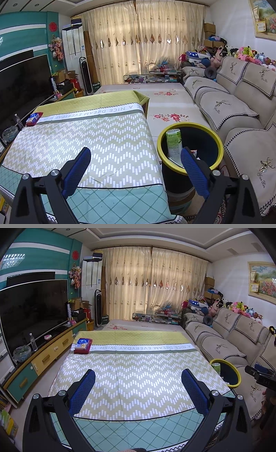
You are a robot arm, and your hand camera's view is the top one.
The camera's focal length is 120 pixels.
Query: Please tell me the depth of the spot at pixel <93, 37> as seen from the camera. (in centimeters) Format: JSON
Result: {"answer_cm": 237}
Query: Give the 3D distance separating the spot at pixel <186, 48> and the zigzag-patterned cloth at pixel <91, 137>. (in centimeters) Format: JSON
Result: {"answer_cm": 289}
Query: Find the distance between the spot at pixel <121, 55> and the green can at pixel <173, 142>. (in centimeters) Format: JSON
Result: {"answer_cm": 280}
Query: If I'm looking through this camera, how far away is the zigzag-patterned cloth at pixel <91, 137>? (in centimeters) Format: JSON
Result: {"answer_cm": 33}
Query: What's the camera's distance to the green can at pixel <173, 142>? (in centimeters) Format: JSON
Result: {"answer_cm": 36}
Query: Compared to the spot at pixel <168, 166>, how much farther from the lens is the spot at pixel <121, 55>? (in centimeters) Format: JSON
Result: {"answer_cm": 237}
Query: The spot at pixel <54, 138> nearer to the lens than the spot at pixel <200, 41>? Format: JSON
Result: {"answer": true}
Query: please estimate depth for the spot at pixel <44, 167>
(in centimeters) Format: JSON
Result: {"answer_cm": 22}
